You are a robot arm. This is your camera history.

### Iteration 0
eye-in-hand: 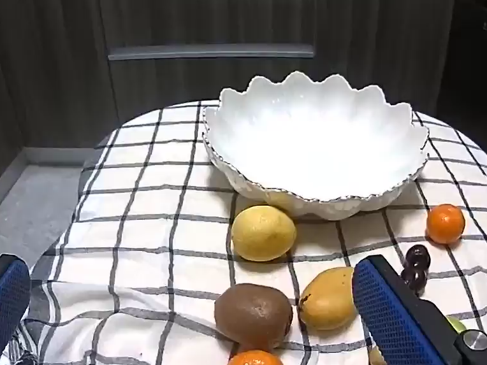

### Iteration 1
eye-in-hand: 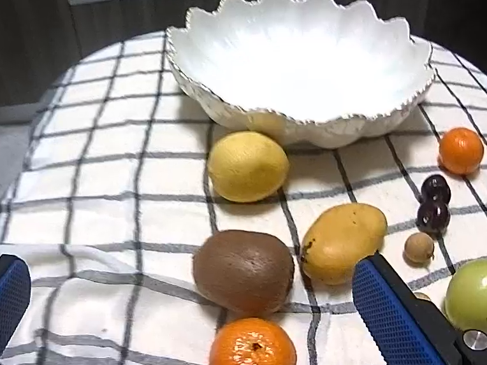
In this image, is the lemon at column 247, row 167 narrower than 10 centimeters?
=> yes
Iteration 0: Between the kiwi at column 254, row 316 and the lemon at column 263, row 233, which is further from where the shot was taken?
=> the lemon
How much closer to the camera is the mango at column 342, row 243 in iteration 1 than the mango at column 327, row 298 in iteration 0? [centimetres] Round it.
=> 6 centimeters
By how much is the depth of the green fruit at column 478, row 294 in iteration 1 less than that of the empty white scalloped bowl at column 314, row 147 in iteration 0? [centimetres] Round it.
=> 35 centimeters
